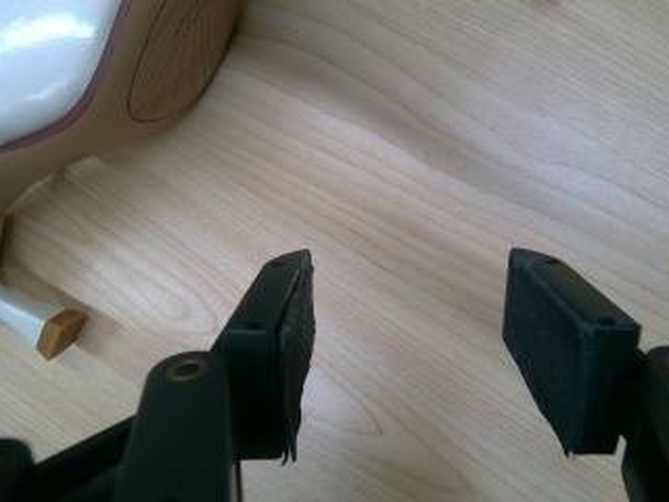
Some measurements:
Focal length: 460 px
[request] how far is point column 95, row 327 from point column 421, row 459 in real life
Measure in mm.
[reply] 142
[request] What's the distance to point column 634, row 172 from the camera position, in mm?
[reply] 166
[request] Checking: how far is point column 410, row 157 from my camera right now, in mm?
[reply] 180
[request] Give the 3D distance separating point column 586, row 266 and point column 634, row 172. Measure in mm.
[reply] 41
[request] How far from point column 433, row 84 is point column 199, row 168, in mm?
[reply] 102
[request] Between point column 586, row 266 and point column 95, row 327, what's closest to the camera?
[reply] point column 586, row 266
